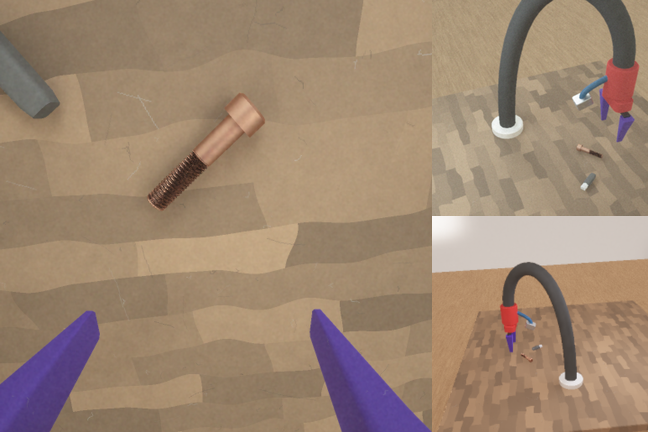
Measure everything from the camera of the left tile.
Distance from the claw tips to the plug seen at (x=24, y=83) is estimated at five inches.
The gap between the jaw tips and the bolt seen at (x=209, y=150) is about three inches.
